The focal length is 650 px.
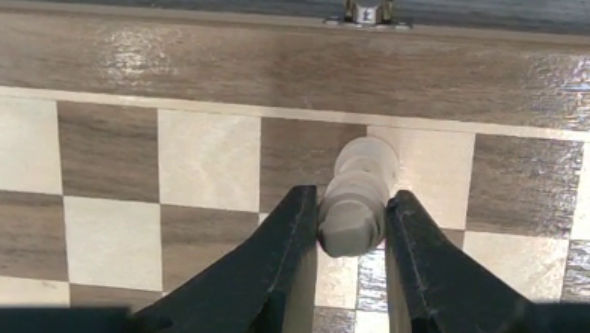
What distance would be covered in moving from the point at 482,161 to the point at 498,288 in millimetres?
100

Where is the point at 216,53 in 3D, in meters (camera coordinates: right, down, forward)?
(-0.022, -0.032, 0.185)

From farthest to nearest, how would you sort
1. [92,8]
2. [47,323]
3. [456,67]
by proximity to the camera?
[92,8] > [456,67] > [47,323]

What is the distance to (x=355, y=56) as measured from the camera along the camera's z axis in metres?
0.179

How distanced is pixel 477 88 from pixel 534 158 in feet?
0.087

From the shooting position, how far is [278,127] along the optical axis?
0.189m

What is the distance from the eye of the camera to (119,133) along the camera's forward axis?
0.651ft

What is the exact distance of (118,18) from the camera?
188 millimetres

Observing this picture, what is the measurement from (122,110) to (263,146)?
42 mm

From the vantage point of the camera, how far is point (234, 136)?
7.57 inches

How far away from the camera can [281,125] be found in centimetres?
18.9

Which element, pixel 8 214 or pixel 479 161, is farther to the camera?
pixel 8 214

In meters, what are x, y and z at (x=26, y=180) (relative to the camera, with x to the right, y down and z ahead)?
(-0.081, 0.004, 0.209)

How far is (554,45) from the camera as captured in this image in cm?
16.9

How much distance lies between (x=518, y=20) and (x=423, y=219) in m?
0.098

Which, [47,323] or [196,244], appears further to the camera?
[196,244]

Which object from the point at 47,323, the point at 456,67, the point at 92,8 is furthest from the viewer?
the point at 92,8

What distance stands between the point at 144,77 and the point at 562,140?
0.120m

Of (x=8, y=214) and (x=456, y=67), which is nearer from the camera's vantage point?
(x=456, y=67)

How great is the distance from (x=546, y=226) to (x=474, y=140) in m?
0.034

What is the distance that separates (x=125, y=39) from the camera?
189 millimetres

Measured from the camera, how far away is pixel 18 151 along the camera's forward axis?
8.11 inches

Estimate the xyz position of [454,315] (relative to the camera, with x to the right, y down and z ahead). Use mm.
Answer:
(19, 17, 76)
